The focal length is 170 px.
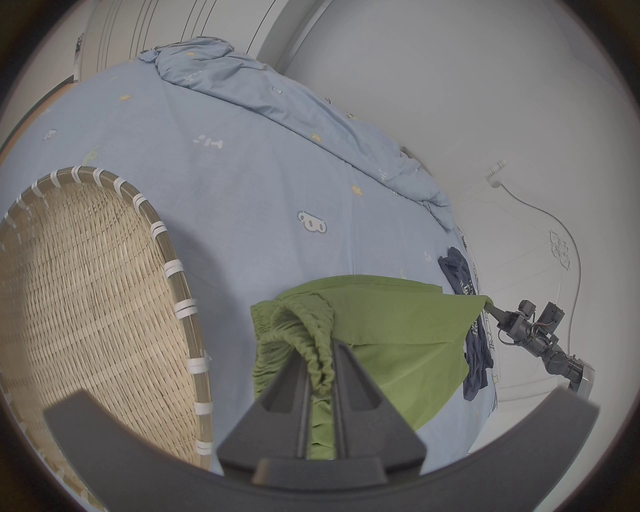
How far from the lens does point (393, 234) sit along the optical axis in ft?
1.35

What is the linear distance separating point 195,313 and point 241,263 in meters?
0.11

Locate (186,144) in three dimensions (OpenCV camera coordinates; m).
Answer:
(-0.215, -0.178, 0.201)

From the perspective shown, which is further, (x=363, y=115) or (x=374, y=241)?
(x=363, y=115)

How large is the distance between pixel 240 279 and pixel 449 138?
1891 mm

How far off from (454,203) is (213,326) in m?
1.55

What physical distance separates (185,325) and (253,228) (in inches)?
6.19

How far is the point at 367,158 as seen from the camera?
48.2 centimetres

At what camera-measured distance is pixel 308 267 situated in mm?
237

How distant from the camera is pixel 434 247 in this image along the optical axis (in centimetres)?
56.4

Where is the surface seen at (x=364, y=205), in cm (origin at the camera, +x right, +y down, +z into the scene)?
(10.4, -12.1, 39.3)

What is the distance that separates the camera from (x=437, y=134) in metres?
1.12

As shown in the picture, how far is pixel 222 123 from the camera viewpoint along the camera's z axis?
0.854 ft

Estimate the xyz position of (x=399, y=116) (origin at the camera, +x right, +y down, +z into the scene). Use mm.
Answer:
(630, -1122, 1065)

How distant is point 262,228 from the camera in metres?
0.22

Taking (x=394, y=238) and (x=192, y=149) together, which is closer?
(x=192, y=149)

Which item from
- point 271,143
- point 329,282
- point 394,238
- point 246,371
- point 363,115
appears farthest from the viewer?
point 363,115

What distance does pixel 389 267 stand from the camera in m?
0.34

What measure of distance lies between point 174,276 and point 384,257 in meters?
0.35

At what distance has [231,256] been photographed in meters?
0.18

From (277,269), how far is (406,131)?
5.366 feet

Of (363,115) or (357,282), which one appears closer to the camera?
(357,282)

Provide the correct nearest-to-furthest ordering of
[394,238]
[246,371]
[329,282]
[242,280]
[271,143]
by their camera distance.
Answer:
[246,371] < [242,280] < [329,282] < [271,143] < [394,238]
